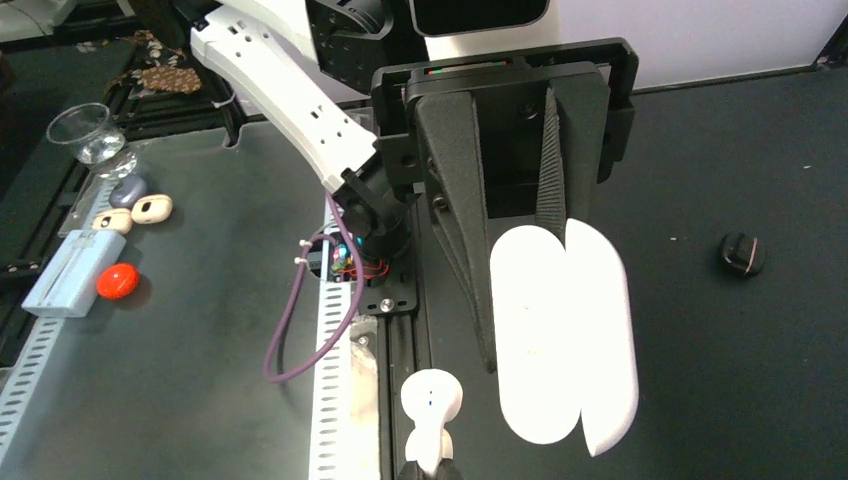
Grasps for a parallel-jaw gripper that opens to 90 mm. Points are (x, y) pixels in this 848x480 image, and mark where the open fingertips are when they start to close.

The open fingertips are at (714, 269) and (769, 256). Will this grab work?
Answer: Yes

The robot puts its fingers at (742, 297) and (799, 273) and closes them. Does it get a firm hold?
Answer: No

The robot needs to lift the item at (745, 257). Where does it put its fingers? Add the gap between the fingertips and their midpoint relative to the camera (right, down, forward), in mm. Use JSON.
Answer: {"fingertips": [[708, 240], [769, 277]], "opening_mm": 70, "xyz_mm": [368, 19, 495]}

